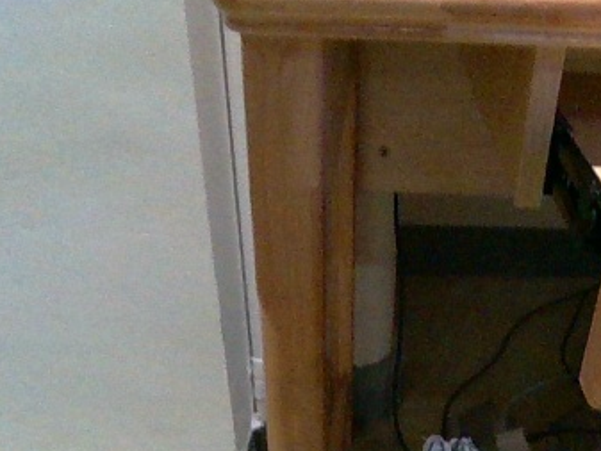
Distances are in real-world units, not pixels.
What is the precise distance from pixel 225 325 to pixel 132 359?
4.46 inches

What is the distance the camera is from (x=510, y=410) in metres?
1.084

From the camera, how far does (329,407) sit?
472mm

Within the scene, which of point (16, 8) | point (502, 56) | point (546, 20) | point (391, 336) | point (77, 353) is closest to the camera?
point (546, 20)

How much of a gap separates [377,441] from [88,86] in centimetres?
65.1

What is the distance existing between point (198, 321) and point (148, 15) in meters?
0.305

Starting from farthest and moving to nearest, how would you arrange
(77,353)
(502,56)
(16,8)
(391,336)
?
1. (391,336)
2. (77,353)
3. (16,8)
4. (502,56)

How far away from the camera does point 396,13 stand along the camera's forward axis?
30.1 cm

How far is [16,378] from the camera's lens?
81.8 centimetres

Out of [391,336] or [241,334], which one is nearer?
[241,334]

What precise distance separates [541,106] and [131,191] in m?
0.463

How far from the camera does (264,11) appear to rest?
0.309 meters

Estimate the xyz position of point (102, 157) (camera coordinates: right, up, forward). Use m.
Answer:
(-0.179, 0.060, 0.689)

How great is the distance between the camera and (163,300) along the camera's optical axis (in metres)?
0.753

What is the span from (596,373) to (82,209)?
1.916ft

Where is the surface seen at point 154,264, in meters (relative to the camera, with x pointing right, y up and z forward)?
(-0.145, -0.041, 0.735)

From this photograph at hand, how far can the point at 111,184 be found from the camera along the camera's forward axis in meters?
0.700

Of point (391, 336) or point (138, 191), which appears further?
point (391, 336)

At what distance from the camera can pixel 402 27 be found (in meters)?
0.304

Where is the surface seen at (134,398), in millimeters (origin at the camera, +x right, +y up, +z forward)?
(-188, -198, 818)

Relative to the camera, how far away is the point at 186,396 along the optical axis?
2.660ft

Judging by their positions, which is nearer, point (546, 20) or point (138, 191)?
point (546, 20)

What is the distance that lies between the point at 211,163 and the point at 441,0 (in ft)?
1.382
